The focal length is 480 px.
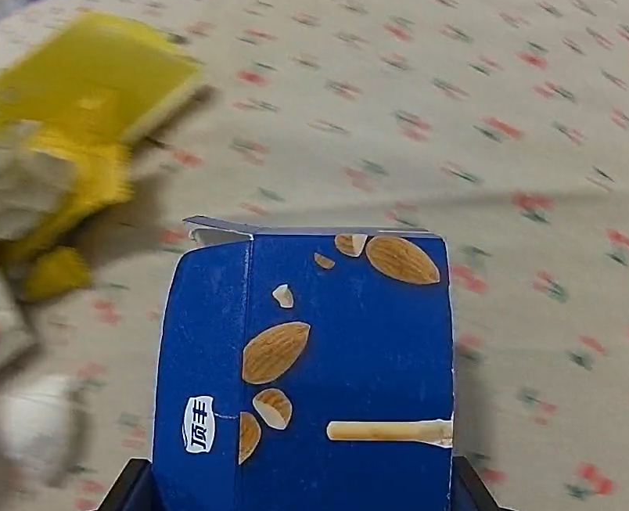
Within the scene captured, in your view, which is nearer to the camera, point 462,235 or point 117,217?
point 462,235

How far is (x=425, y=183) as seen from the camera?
0.667 ft

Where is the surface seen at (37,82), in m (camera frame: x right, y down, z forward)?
(-0.132, -0.091, 0.198)

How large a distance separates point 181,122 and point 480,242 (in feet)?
0.523

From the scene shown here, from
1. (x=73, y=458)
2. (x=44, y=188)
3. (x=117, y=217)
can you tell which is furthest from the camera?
(x=117, y=217)

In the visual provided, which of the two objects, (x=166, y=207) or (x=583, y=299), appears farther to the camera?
(x=166, y=207)

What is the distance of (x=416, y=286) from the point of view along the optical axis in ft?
0.367

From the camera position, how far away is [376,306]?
11.1 centimetres

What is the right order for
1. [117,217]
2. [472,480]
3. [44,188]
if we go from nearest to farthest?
[472,480] → [44,188] → [117,217]

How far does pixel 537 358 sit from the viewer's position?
16.2 cm

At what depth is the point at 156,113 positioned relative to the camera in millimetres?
230

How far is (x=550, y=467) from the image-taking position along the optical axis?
143 millimetres

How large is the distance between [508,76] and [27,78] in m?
0.240

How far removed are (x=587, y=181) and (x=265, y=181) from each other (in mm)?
146

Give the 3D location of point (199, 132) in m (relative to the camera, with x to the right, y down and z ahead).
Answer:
(-0.057, -0.064, 0.236)

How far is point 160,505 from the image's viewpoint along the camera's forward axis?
0.100 m

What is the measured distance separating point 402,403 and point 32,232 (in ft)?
0.612

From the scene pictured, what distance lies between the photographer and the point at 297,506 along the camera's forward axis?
0.315 ft

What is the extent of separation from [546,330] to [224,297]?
122 millimetres

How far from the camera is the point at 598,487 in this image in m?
0.136

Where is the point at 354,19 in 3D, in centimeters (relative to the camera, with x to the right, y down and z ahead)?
(2.4, -14.3, 26.5)

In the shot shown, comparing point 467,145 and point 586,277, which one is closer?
point 586,277

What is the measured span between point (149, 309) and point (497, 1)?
27.1cm
